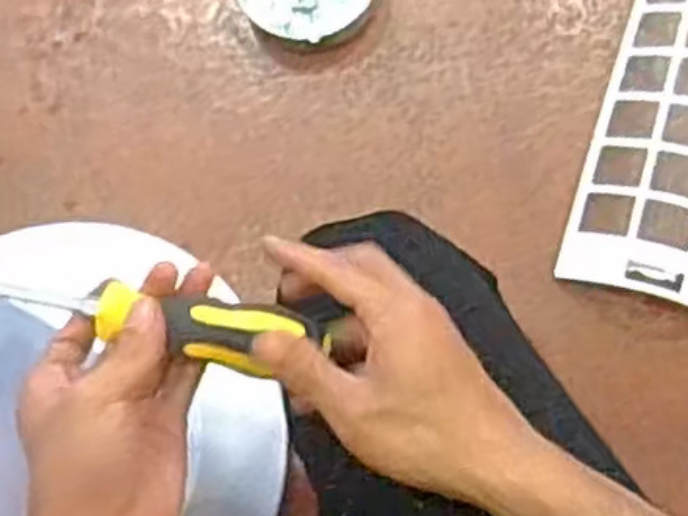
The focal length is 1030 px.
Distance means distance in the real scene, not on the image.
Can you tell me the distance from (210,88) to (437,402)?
521 mm

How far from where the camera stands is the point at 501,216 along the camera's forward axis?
2.677 feet

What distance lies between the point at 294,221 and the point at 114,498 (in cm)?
43.5

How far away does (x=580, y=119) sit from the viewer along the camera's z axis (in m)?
0.821

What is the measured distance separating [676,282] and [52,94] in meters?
0.538

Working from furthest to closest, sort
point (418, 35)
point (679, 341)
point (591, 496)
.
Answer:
point (418, 35), point (679, 341), point (591, 496)

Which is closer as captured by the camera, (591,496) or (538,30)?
(591,496)

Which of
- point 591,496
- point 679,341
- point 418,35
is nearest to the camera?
point 591,496

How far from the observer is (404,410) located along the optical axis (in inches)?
16.88

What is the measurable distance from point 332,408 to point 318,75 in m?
0.470

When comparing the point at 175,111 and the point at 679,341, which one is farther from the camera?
the point at 175,111

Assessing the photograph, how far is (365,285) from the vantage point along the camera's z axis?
452 millimetres

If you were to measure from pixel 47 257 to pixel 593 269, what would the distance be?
1.346ft

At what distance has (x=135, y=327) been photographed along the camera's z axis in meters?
0.467

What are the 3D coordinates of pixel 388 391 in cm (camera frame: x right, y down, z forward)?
(1.9, 5.6, 43.2)

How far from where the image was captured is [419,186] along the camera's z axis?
0.832m

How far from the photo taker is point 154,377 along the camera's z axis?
1.527 ft

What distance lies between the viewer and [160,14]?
2.943 ft

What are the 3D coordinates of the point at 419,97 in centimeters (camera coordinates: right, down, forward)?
(6.3, -13.3, 84.6)

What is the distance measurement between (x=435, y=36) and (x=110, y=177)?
0.975ft

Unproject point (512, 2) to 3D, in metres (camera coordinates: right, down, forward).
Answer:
(0.144, -0.219, 0.864)

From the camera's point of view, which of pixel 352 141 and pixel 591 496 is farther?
pixel 352 141

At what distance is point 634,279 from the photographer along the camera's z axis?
76.0 centimetres
